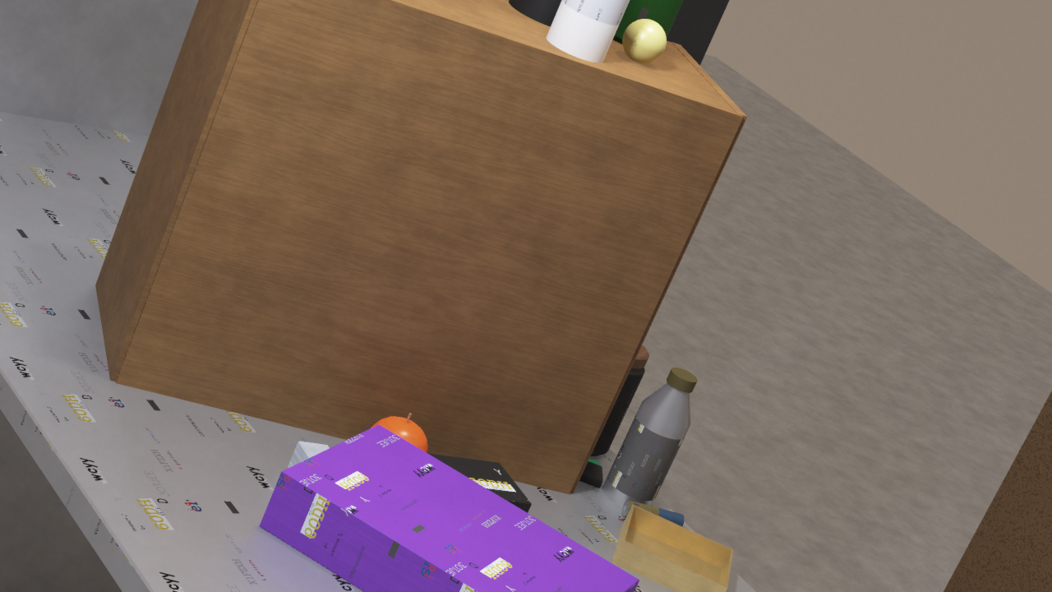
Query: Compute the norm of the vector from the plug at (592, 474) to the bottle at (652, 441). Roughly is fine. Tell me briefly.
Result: It comes to 0.1 m.
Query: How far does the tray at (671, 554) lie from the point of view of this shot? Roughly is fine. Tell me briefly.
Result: 2.2 m from the camera.
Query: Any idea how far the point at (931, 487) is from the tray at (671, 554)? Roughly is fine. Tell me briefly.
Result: Close to 2.9 m.
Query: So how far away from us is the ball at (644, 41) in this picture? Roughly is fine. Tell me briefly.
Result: Depth: 2.1 m.
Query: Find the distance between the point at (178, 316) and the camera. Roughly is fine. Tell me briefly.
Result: Maybe 2.0 m.
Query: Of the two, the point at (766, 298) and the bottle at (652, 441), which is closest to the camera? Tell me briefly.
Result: The bottle at (652, 441) is closer to the camera.
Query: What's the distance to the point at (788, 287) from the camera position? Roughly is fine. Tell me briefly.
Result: About 6.0 m.
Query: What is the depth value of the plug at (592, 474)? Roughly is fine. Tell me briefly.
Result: Maybe 2.3 m.
